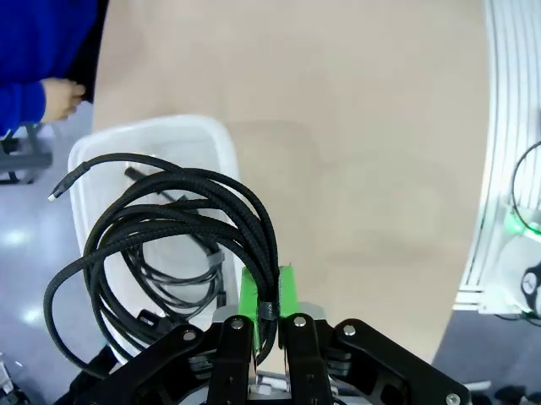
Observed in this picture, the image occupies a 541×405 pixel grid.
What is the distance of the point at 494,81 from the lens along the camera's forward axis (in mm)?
448

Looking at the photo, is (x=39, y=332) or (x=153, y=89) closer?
(x=153, y=89)

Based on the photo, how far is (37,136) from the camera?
146.2 cm

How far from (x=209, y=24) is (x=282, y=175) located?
0.786 feet

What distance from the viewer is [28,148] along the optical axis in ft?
4.624

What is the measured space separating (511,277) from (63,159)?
197.7cm

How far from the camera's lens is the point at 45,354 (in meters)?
1.900

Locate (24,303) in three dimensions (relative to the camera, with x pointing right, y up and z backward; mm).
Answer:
(-1970, -767, -1808)

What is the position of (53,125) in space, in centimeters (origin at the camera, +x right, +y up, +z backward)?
(-126.2, 48.5, -142.8)

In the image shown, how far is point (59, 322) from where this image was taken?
1.752 m

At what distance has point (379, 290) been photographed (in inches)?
16.19

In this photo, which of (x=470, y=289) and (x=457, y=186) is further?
(x=470, y=289)

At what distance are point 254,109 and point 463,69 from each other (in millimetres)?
301

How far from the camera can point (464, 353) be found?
133.4cm

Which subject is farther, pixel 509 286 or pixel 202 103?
pixel 509 286

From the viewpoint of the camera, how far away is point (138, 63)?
15.64 inches

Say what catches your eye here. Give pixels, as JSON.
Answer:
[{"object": "held coil", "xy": [251, 221]}]

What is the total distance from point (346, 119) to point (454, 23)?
0.227 metres
